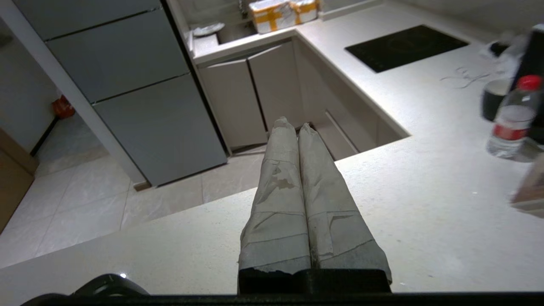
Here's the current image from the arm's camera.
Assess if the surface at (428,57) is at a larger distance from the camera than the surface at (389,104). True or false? True.
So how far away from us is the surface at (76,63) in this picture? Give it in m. 1.4 m from the camera.
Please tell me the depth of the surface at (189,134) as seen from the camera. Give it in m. I'd estimate 1.9 m.
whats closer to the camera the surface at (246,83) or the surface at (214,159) The surface at (246,83) is nearer the lens.
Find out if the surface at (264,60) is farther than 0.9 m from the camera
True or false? True.
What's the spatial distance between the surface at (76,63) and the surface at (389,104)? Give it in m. Roughly 1.6 m.
